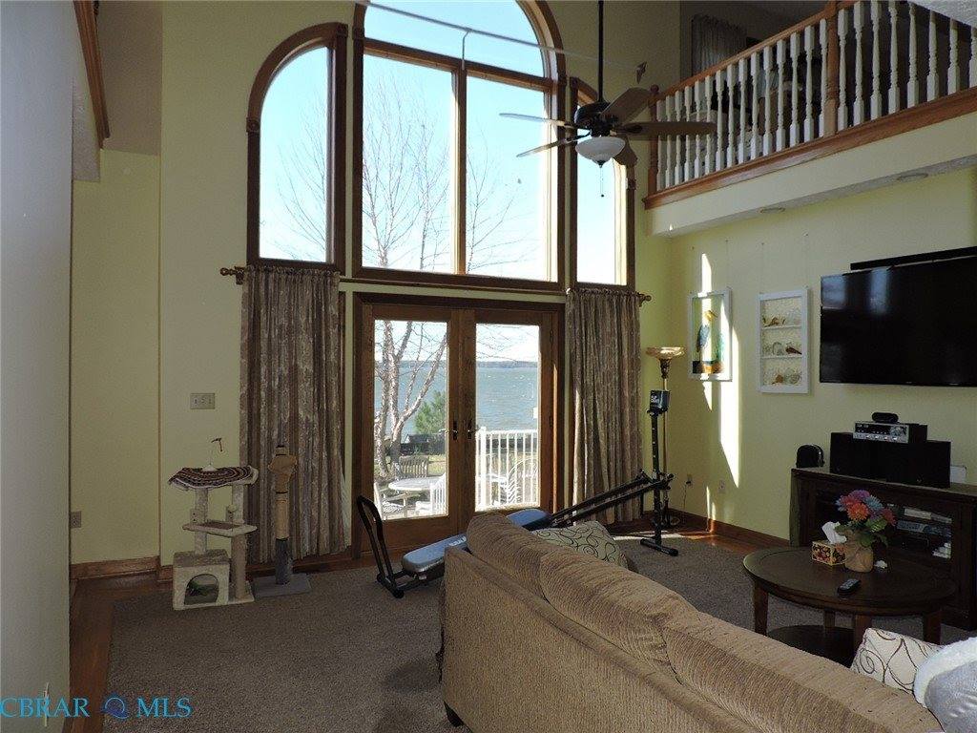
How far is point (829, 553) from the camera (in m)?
3.582
